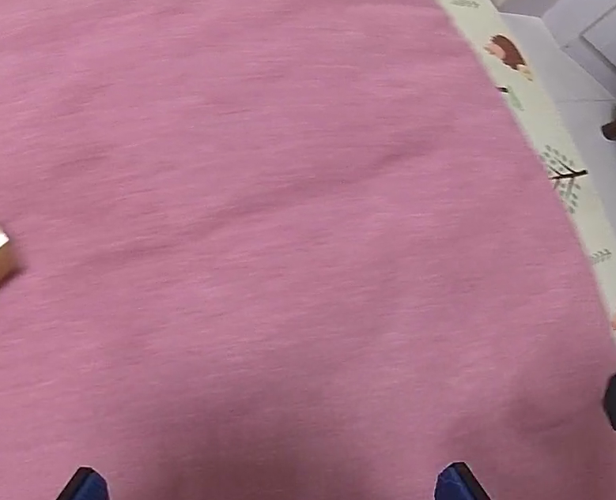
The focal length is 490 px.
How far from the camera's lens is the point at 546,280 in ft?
0.932

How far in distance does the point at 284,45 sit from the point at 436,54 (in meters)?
0.115

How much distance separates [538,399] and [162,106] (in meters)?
0.260

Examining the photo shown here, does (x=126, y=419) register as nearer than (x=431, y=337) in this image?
Yes

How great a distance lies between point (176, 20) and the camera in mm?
254

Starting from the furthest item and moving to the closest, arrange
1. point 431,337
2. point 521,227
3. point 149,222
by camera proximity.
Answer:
point 521,227 → point 431,337 → point 149,222

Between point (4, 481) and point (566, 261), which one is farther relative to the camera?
point (566, 261)

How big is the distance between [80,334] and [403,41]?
0.270 metres

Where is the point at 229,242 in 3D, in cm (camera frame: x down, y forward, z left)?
(-0.4, 22.1, 3.5)

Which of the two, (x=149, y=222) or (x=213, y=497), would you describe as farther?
(x=149, y=222)

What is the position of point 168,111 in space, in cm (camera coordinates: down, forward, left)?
(-7.2, 23.3, 6.8)

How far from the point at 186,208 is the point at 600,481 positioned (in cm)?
30.0

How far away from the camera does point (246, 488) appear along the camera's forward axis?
0.612 ft

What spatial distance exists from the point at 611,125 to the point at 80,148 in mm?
1509

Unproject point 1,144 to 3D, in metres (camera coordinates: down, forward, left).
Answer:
(-0.059, 0.201, 0.146)

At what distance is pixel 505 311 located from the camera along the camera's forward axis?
262 millimetres

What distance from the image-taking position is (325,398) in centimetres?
21.1

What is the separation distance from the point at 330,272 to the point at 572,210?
42.04 inches

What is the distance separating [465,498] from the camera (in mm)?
95

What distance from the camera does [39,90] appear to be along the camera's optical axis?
21.5cm

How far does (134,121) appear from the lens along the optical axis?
0.740ft

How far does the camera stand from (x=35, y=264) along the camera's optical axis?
0.190 metres

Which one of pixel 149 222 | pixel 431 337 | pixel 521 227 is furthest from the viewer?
pixel 521 227
